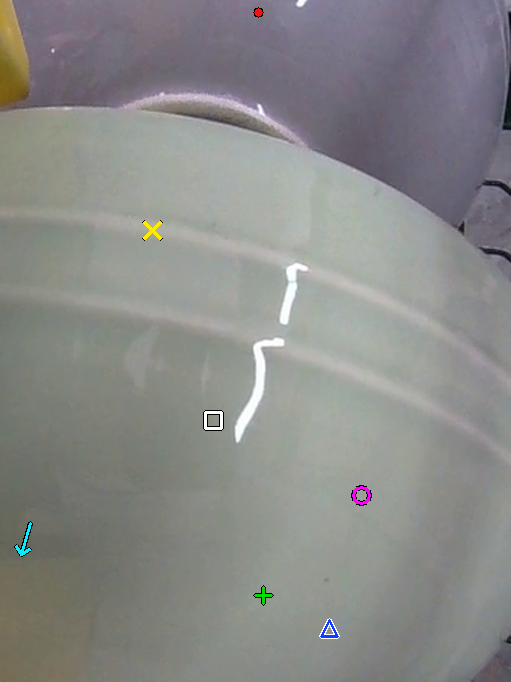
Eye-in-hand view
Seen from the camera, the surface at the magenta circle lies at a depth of 64 millimeters.
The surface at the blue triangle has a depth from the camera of 63 millimeters.
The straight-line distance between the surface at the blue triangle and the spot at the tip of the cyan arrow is 35 millimeters.
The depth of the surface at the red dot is 122 millimeters.
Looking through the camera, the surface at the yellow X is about 65 millimeters away.
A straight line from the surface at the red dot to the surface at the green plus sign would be 110 millimeters long.
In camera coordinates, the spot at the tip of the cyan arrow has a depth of 61 millimeters.
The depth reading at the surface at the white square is 60 millimeters.
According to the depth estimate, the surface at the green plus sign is 60 millimeters from the camera.
